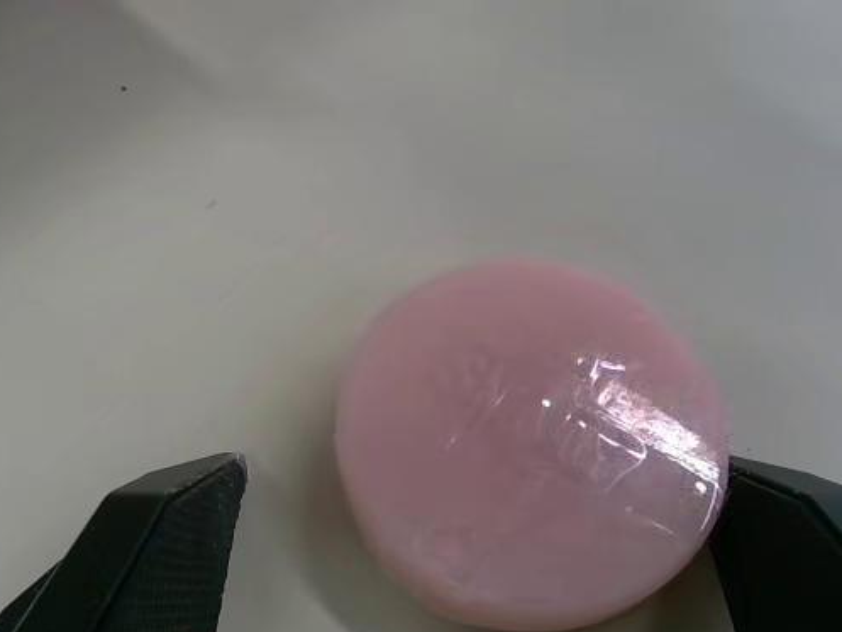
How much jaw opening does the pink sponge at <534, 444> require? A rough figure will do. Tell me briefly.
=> Edge to edge, the pink sponge at <534, 444> spans 0.05 m.
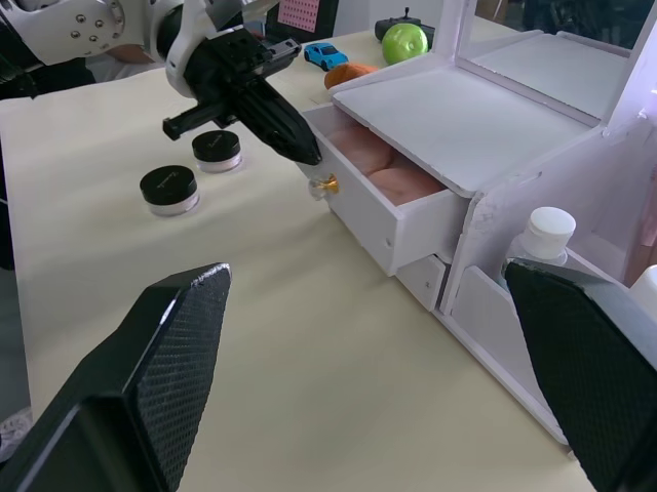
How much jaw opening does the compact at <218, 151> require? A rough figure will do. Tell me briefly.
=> Edge to edge, the compact at <218, 151> spans 0.05 m.
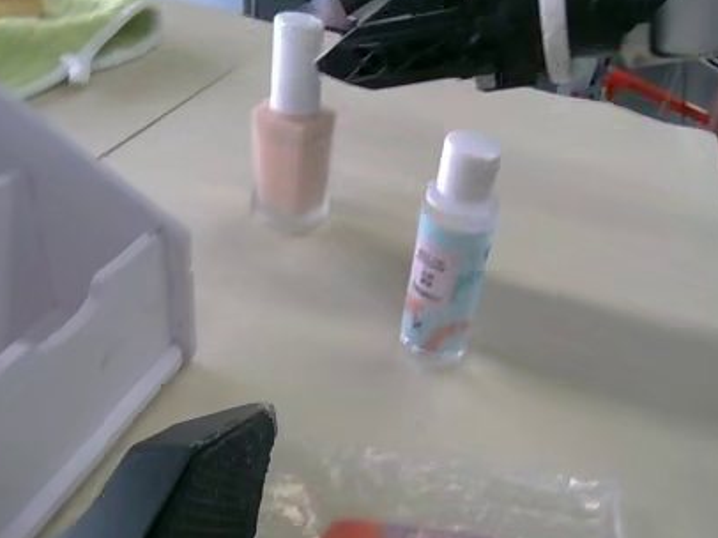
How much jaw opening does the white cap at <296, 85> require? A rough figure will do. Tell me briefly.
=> Edge to edge, the white cap at <296, 85> spans 0.02 m.
